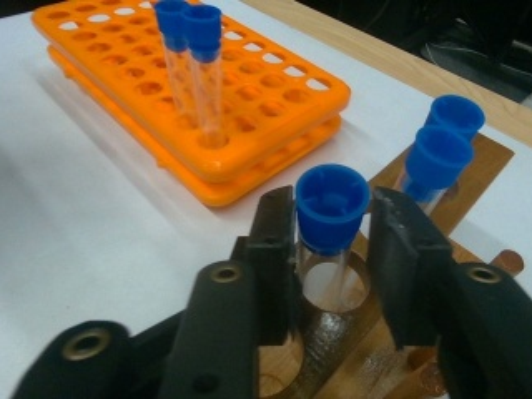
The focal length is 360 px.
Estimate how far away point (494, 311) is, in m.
0.06
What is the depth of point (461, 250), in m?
0.21
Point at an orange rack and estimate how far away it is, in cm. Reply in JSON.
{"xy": [283, 98], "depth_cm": 23.4}
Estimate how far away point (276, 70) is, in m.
0.26
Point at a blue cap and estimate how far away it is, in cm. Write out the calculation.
Pixel: (333, 193)
Edges: (333, 165), (333, 253)
Span in the image = 253 - 165 = 88 px
True span ≈ 1.9 cm
Depth = focal length × true span / span in the image = 360 × 1.9 / 88 = 7.8 cm
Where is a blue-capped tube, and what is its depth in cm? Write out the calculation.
Pixel: (200, 54)
Edges: (191, 77), (221, 75)
Span in the image = √((221 - 191)² + (77 - 75)²) = 30 px
True span ≈ 1.4 cm
Depth = focal length × true span / span in the image = 360 × 1.4 / 30 = 16.8 cm
